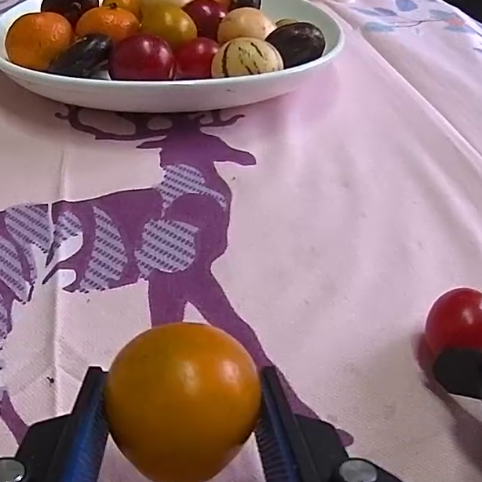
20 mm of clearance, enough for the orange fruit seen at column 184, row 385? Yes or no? no
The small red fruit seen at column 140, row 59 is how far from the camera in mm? 249
